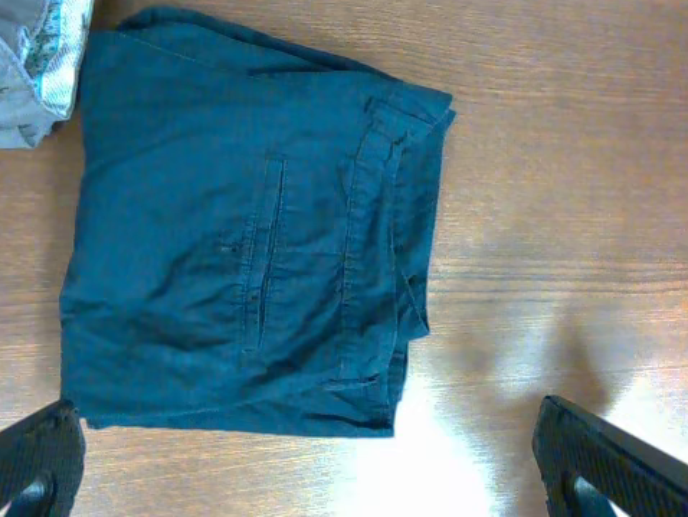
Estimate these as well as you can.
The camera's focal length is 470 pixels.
> how wide is the dark navy denim garment at (245, 291), more than 10 centimeters? Answer yes or no.
yes
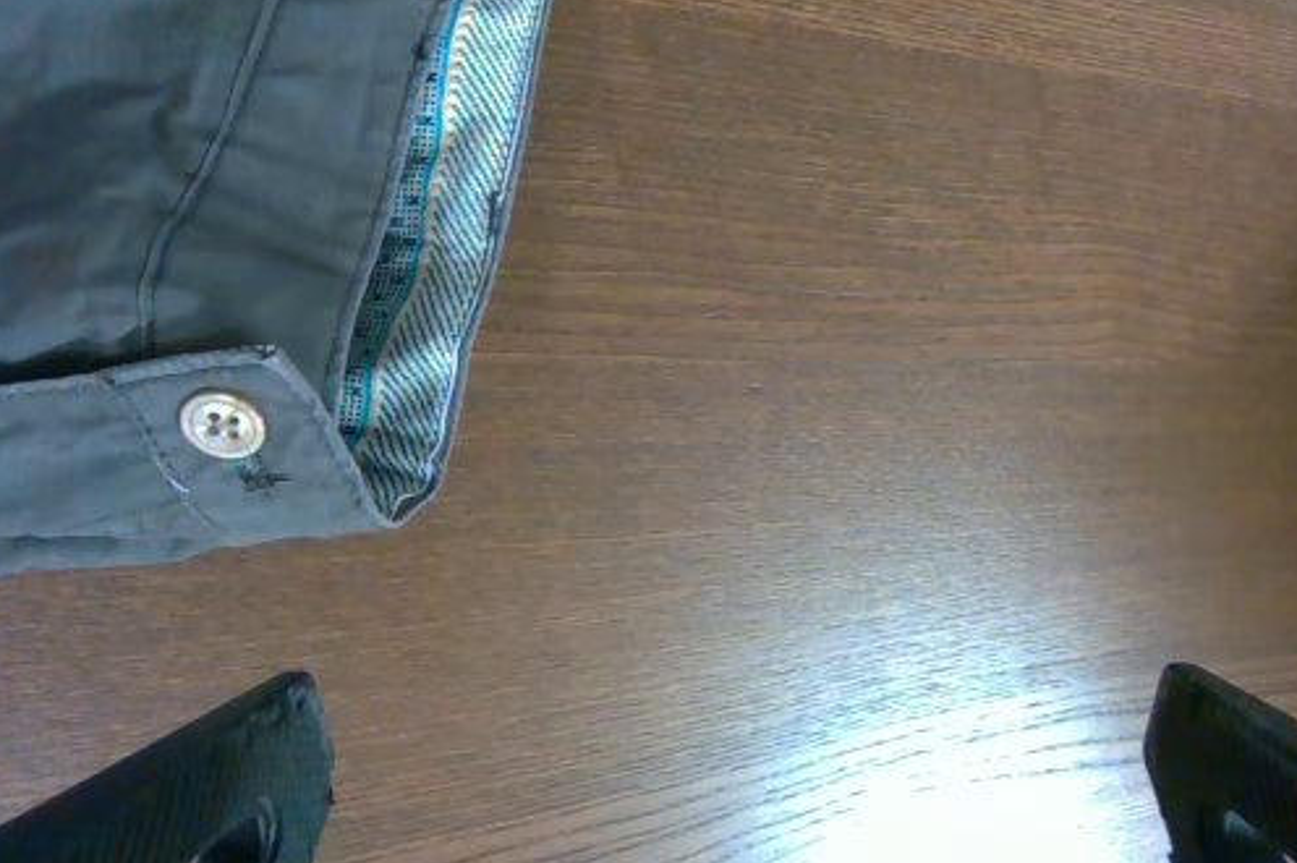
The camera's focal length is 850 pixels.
> how wide is the small metal button at (223, 422), more than 3 centimeters? Answer yes or no.
no
